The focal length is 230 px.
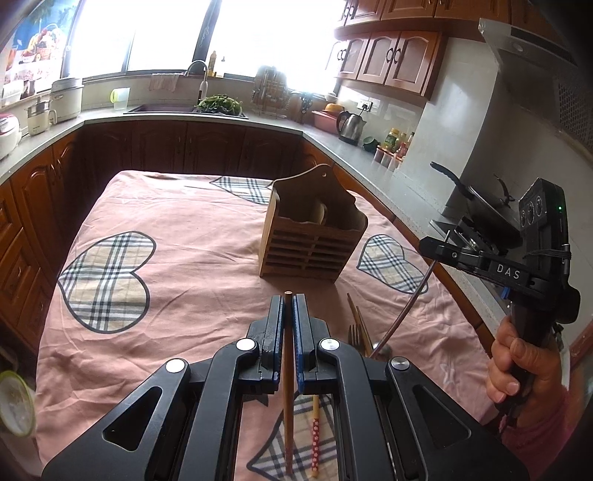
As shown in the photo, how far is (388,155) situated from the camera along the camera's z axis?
1.133 m

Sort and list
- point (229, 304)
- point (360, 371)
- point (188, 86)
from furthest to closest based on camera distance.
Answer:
point (188, 86)
point (229, 304)
point (360, 371)

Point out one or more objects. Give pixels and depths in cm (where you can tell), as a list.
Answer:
- metal spoon [384,351]
- wooden chopstick [288,389]
- red-patterned chopstick [315,444]
- wooden utensil holder [311,237]: 33.5 cm
- fork [355,333]: 31.7 cm
- table [185,289]: 30.4 cm

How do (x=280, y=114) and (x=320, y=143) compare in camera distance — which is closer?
(x=320, y=143)

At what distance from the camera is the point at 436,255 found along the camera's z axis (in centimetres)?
18.1

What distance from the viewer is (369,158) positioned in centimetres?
121.7

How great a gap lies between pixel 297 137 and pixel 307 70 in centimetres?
97.0

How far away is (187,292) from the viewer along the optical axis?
0.300 meters

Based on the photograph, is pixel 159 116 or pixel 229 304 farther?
pixel 159 116

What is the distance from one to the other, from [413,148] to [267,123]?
2.812 feet

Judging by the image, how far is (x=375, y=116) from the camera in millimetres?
1433

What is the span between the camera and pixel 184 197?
493 millimetres

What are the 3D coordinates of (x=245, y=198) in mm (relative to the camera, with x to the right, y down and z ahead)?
(-98, -110, 557)

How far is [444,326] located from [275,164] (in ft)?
4.360

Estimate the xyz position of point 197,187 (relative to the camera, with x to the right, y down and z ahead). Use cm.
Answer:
(-22.4, -14.2, 54.3)

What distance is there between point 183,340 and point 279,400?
13.6cm

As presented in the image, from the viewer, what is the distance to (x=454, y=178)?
0.583m

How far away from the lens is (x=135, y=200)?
1.424ft
